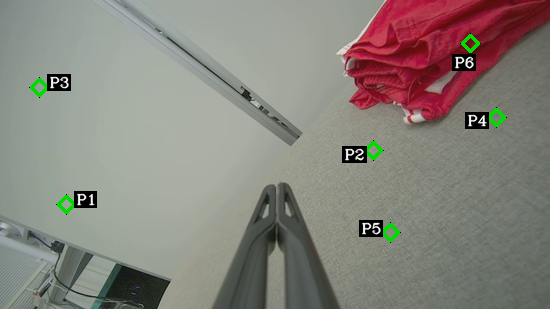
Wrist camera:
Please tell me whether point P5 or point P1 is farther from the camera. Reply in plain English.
Point P1 is deeper.
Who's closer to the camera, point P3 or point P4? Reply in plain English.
Point P4 is the nearer one.
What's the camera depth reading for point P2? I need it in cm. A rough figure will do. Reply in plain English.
About 24cm.
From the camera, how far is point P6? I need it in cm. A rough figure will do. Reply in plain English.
It's roughly 17cm from the lens.
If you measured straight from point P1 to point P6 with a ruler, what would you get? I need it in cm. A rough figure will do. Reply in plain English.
Around 123cm, point to point.
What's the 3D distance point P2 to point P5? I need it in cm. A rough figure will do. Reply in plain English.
Somewhere around 10cm.
